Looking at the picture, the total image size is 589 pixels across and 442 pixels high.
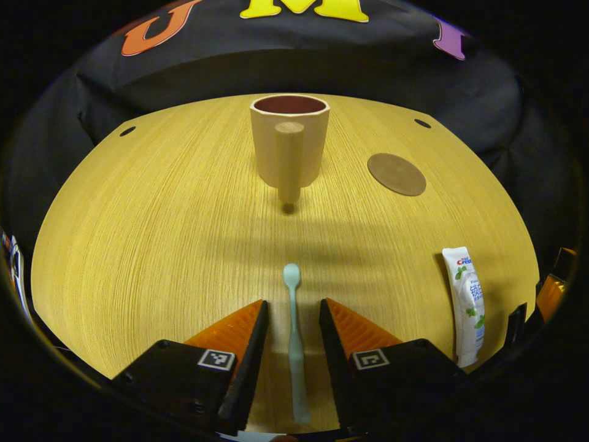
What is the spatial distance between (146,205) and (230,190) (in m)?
0.109

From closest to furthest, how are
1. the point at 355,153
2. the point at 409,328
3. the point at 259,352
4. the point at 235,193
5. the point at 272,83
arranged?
1. the point at 259,352
2. the point at 409,328
3. the point at 235,193
4. the point at 355,153
5. the point at 272,83

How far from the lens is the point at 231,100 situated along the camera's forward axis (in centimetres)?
38.2

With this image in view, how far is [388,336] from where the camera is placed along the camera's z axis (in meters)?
0.080

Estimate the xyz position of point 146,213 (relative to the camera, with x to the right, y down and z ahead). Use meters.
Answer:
(-0.168, -0.011, 0.177)

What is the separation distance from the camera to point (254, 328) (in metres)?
0.096

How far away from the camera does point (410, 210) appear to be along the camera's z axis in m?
0.193

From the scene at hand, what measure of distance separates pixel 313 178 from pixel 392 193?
0.309 feet

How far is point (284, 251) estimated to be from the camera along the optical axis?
6.34 inches

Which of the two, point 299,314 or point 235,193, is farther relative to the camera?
point 235,193

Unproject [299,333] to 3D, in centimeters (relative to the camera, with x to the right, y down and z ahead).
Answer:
(0.4, 9.2, 12.1)

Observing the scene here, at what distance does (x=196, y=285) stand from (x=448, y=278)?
0.235 m

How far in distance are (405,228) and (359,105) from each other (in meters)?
0.394

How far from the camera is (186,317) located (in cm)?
12.1

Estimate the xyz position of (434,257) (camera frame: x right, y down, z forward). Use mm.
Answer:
(141, 41, 158)

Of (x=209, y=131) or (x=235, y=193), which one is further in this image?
(x=209, y=131)

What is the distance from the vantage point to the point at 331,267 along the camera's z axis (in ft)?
0.502

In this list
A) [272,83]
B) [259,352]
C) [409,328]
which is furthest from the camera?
[272,83]

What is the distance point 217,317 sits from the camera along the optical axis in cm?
12.5

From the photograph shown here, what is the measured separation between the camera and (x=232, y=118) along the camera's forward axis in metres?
0.313

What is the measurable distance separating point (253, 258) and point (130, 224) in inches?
6.21

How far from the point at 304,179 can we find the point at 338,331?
0.157 metres

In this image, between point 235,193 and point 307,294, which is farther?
point 235,193
